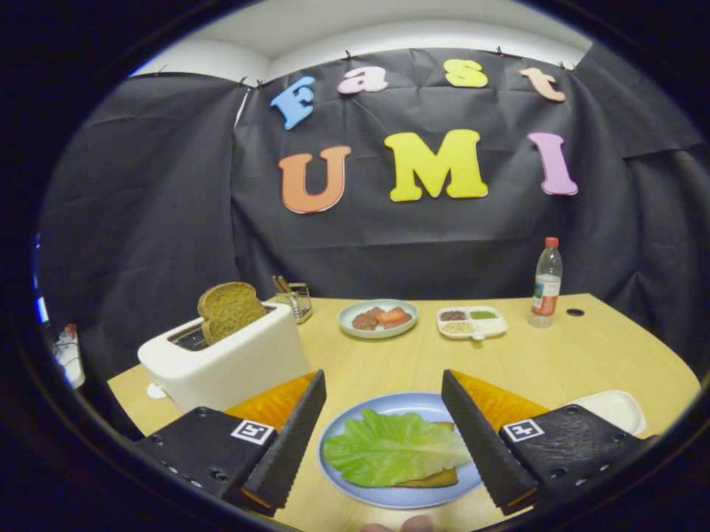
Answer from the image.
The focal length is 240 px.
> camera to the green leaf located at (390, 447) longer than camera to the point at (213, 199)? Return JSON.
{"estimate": false}
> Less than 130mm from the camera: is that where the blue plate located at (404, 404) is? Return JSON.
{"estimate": false}
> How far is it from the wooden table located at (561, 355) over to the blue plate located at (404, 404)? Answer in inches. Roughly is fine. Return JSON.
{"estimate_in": 13}
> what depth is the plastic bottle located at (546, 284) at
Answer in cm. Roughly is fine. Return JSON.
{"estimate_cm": 40}
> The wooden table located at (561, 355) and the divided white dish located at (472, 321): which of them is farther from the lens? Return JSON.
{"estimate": "divided white dish"}
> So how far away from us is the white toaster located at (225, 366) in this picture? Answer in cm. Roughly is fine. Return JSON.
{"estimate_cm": 19}
